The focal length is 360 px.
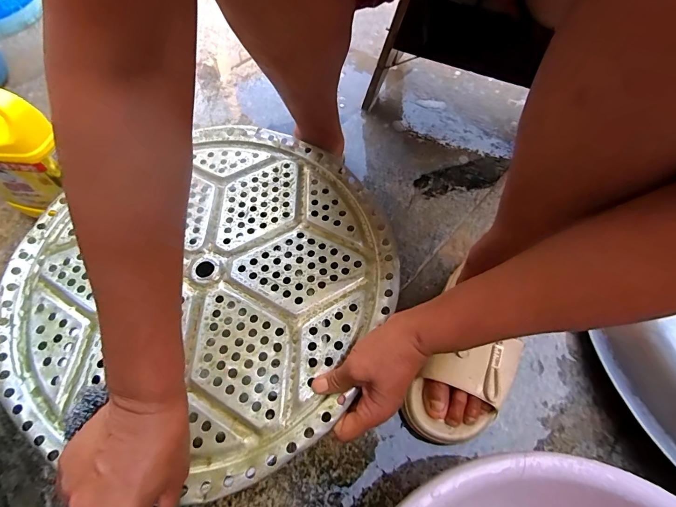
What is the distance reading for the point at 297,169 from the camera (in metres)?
0.50

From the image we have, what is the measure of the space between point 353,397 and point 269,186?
0.29 metres

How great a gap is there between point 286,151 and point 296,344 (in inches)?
11.11

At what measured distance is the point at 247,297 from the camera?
0.42 m

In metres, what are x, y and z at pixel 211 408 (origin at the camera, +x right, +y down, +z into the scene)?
(-0.128, 0.156, 0.358)

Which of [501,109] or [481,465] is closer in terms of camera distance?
[481,465]

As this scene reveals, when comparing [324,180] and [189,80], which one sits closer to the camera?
[189,80]

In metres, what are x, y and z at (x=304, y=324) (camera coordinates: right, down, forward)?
(-0.038, 0.079, 0.400)

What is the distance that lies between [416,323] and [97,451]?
264 mm

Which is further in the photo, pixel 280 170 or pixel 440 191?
pixel 440 191

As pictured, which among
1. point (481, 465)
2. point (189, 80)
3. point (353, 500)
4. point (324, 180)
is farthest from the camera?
point (324, 180)

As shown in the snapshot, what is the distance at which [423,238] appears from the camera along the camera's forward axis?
1.871 ft

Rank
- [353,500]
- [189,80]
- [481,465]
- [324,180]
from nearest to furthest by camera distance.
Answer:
1. [189,80]
2. [481,465]
3. [353,500]
4. [324,180]

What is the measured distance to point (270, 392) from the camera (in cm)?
36.5

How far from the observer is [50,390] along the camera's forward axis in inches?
14.01

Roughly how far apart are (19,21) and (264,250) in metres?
0.96

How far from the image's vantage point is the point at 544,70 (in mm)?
247

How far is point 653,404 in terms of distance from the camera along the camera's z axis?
1.337 ft

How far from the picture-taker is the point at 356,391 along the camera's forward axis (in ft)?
1.18

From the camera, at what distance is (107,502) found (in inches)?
9.58

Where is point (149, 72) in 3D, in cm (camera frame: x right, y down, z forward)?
(-11.9, -11.5, 21.7)

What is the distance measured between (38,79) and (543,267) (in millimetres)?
1010

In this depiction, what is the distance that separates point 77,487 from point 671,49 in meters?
0.43
